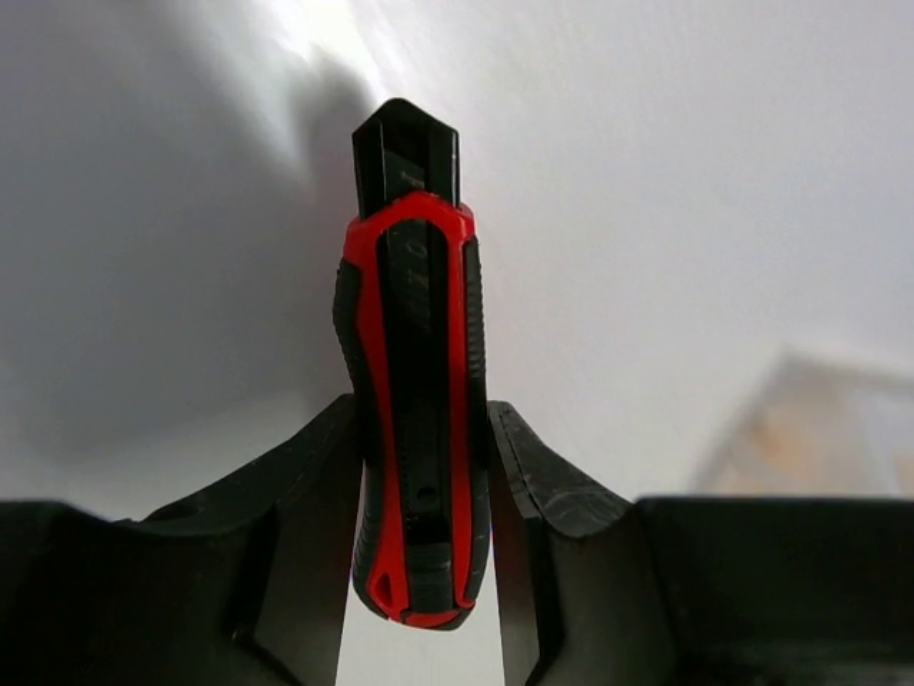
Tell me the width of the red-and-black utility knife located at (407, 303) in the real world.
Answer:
Maybe 1.2 inches.
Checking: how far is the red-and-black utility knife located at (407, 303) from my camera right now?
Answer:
Approximately 4.7 inches.
